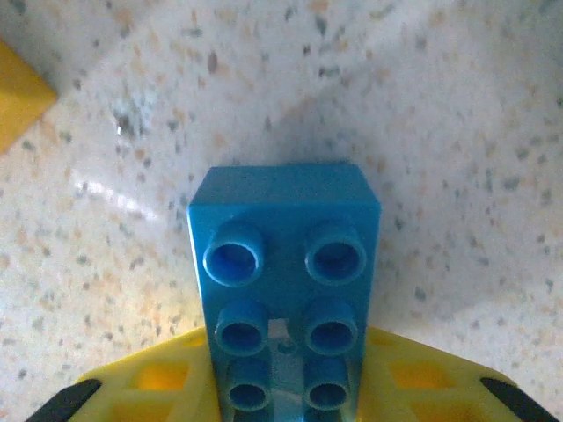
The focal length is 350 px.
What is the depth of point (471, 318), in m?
0.096
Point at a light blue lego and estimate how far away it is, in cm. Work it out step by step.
Position in the image: (284, 236)
Edge pixels: (200, 292), (369, 292)
Apparent size = 369 - 200 = 169 px
Real size ≈ 3.1 cm
Distance from the camera = focal length · real size / apparent size = 350 · 3.1 / 169 = 6.4 cm
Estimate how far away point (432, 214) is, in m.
0.080
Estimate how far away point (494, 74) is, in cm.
6.6
